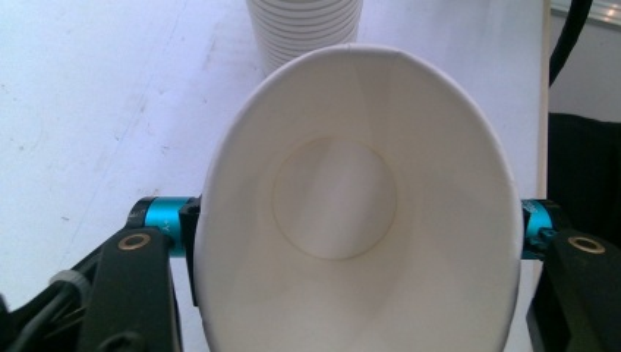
<question>Is it the spot at pixel (x=41, y=288) or the spot at pixel (x=220, y=280) that's farther from the camera?</question>
<answer>The spot at pixel (x=41, y=288).</answer>
<question>which one is more distant the spot at pixel (x=38, y=59) or the spot at pixel (x=94, y=214)</question>
<answer>The spot at pixel (x=38, y=59).</answer>
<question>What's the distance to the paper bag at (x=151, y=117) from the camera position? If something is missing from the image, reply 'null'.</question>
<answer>null</answer>
